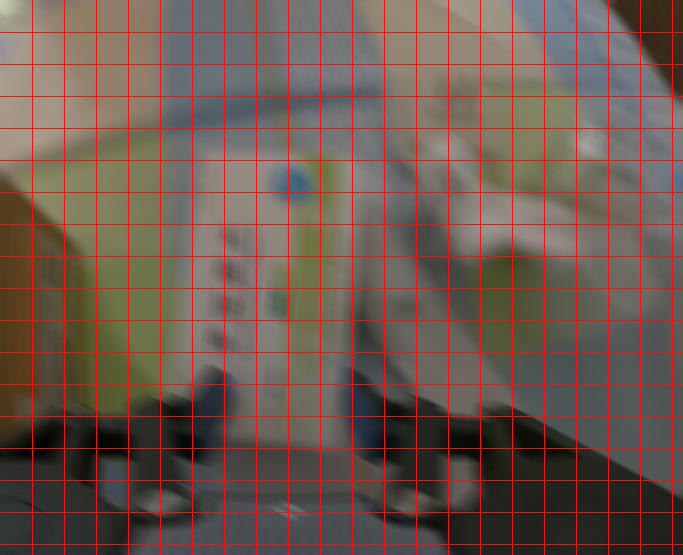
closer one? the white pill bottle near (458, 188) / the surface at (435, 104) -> the white pill bottle near (458, 188)
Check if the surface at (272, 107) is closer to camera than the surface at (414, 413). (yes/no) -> no
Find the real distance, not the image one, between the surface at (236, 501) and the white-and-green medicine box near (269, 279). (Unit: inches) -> 3.6 inches
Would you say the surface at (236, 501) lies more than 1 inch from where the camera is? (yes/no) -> yes
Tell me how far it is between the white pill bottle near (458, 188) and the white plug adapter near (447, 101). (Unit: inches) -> 3.2 inches
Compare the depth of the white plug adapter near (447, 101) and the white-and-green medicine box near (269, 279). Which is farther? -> the white plug adapter
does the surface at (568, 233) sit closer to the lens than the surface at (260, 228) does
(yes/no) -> no
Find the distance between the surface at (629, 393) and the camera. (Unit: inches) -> 8.2 inches
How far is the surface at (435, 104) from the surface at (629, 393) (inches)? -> 8.0 inches
